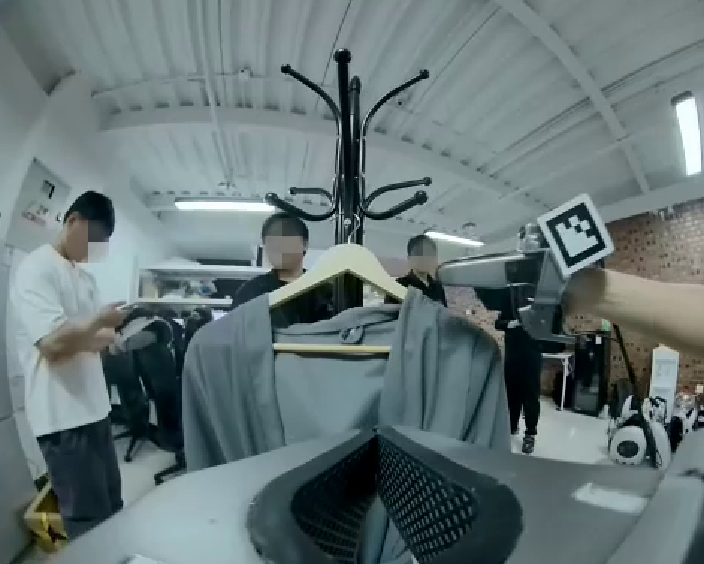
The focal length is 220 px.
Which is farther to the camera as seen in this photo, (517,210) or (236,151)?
(517,210)

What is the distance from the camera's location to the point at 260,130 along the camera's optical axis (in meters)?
1.66

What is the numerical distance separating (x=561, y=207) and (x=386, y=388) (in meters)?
0.28

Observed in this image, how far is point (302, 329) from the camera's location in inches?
12.17

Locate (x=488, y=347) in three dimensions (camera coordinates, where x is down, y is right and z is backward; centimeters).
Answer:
(8.9, 18.9, -27.3)

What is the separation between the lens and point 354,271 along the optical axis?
0.32m

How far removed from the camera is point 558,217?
16.9 centimetres

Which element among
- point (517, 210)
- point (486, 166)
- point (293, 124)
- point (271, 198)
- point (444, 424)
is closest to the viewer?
point (444, 424)

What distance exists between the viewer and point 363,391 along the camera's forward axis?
0.25 meters

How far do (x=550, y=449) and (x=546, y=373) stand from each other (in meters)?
1.42

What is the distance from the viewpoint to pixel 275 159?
7.294 ft

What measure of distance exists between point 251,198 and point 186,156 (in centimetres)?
101.4

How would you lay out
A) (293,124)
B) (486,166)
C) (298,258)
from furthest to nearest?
1. (486,166)
2. (293,124)
3. (298,258)

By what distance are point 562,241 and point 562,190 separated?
334.1 cm

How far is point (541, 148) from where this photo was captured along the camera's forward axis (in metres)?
1.65

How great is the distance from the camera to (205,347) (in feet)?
0.91

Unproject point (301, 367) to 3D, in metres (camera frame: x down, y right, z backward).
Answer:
(0.108, -0.067, -0.274)

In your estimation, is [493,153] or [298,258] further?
[493,153]

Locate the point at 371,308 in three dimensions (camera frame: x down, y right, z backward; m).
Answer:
(0.038, 0.027, -0.316)

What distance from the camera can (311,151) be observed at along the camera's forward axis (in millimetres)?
2133

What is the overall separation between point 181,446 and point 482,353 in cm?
165.7

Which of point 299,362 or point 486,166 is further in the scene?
point 486,166

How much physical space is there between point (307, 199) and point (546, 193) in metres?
3.16
